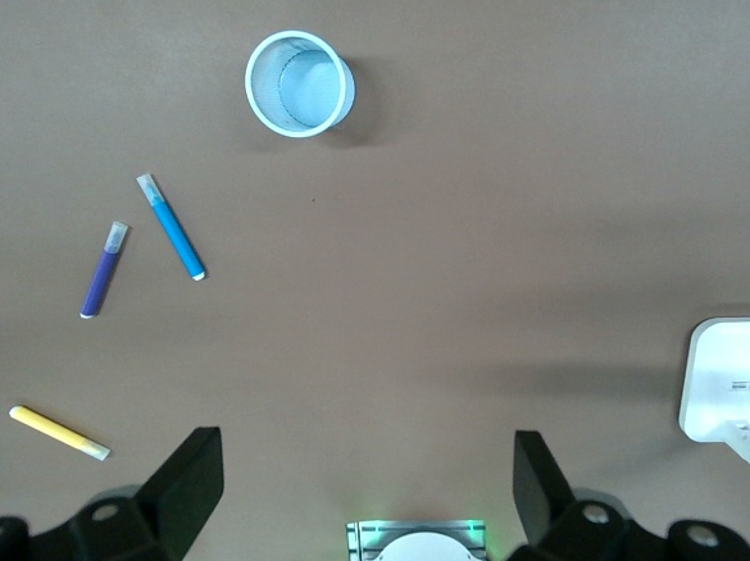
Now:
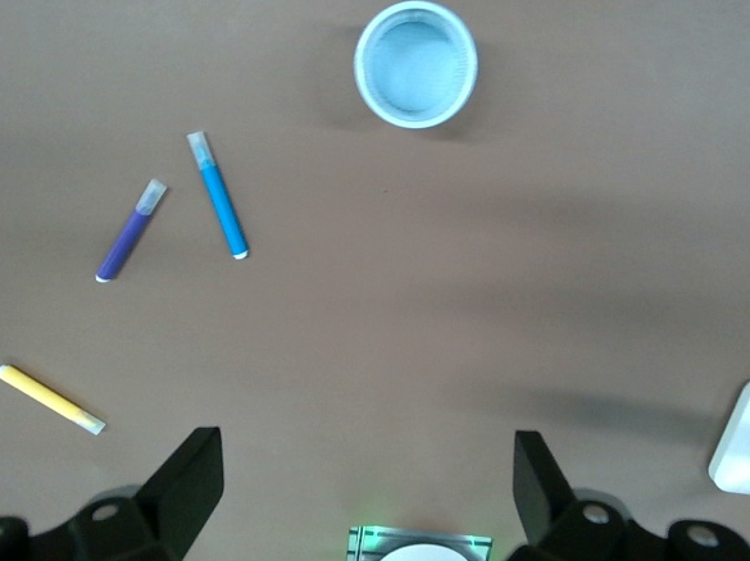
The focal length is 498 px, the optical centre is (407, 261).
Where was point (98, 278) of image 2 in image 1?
[82, 315]
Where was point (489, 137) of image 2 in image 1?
[394, 137]
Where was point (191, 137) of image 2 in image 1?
[140, 180]
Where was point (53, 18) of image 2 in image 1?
[15, 100]
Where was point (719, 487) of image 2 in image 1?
[692, 438]
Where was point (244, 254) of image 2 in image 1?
[202, 275]
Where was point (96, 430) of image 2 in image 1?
[102, 457]
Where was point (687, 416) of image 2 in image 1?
[644, 372]
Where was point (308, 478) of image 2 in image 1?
[298, 480]
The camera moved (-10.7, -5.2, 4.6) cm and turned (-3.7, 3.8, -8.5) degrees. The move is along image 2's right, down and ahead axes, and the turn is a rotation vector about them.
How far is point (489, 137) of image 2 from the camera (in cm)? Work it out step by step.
In image 1: (394, 137)
Lens distortion: small
Corrected for the turn = (394, 137) rotated by (3.7, -3.8, 8.5) degrees = (382, 99)
Parallax in x = 382 - 489 = -107 px
Pixels from centre = 382 - 407 = -25 px
Depth = (focal length * move right - pixels from centre * move ahead) / parallax = (498 * (-10.7) - (-25) * 4.6) / (-107) = (-5328.6 - (-115)) / (-107) = -5213.6 / (-107) = 48.7 cm
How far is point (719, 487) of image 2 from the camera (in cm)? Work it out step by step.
In image 1: (692, 438)
Lens distortion: small
Corrected for the turn = (692, 438) rotated by (3.7, -3.8, 8.5) degrees = (619, 433)
Parallax in x = 619 - 719 = -100 px
Pixels from centre = 619 - 407 = 212 px
Depth = (focal length * move right - pixels from centre * move ahead) / parallax = (498 * (-10.7) - 212 * 4.6) / (-100) = (-5328.6 - 975.2) / (-100) = -6303.8 / (-100) = 63.0 cm
